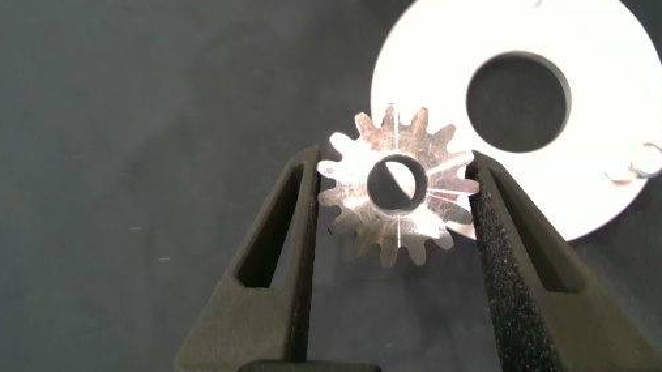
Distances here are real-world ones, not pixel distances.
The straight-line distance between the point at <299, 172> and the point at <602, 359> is 7 centimetres.
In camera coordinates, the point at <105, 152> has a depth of 23 centimetres.
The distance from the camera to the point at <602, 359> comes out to 6 centimetres.
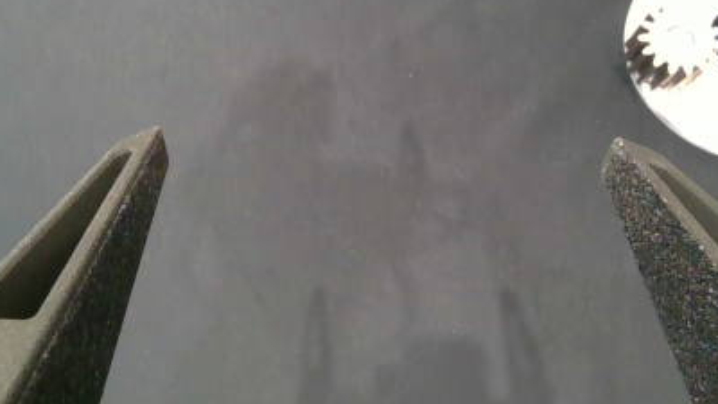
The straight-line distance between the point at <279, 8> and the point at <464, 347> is 23 centimetres.
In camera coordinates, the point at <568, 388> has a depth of 31 centimetres.
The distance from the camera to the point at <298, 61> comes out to 36 centimetres.
